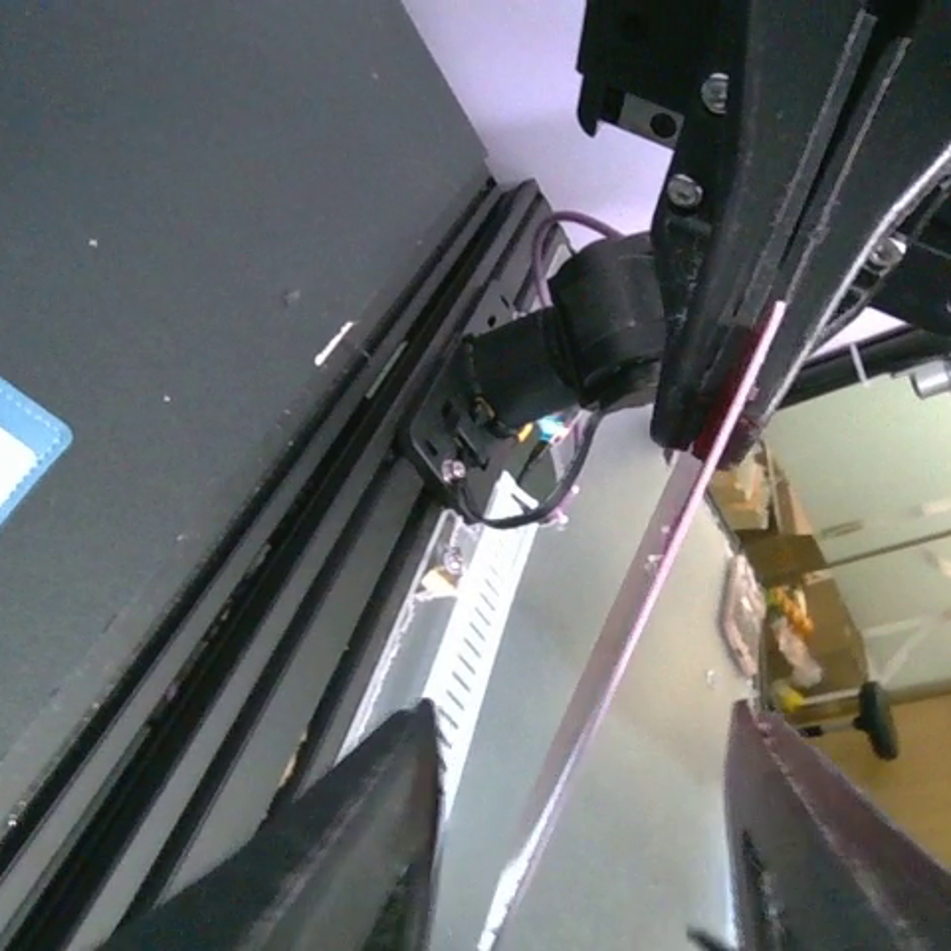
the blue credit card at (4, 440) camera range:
0.21 m
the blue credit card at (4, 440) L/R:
left
